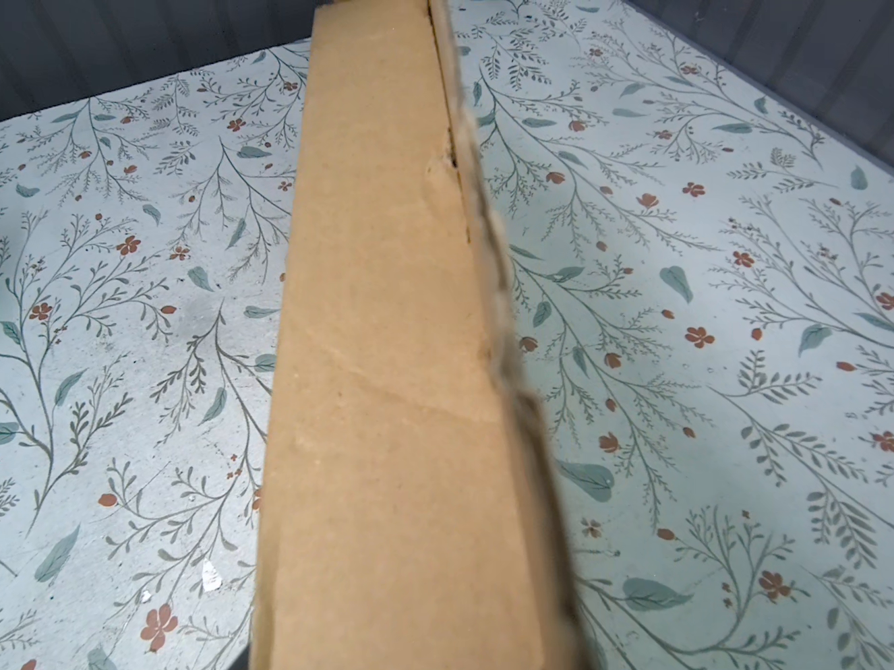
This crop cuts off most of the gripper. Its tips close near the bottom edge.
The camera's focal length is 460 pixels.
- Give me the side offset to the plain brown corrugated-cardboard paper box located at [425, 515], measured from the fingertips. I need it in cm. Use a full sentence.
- Relative to the jaws, the side-to-side position of the plain brown corrugated-cardboard paper box located at [425, 515] is 0.3 centimetres right.
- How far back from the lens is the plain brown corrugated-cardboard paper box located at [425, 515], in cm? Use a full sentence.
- The camera sees the plain brown corrugated-cardboard paper box located at [425, 515] at a depth of 8.2 centimetres.
